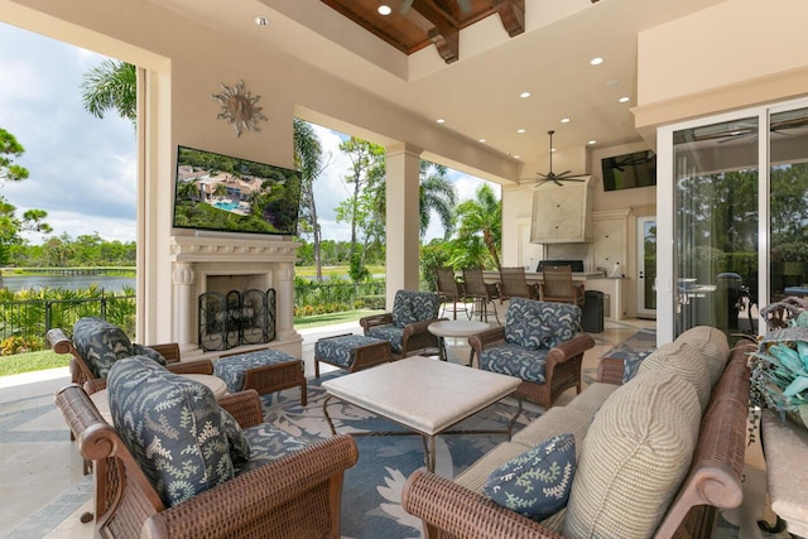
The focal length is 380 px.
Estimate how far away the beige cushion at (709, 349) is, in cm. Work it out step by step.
Edge pixels: (679, 334), (717, 382)
Actual size ≈ 27.7 cm
Apparent size = sqrt((717 - 679)^2 + (382 - 334)^2) = 61 px
Depth = focal length * actual size / apparent size = 380 * 27.7 / 61 = 172.6 cm
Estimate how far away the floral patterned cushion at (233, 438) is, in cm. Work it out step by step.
Edge pixels: (223, 408), (238, 469)
Actual size ≈ 24.0 cm
Apparent size = sqrt((238 - 223)^2 + (469 - 408)^2) = 63 px
Depth = focal length * actual size / apparent size = 380 * 24.0 / 63 = 144.8 cm
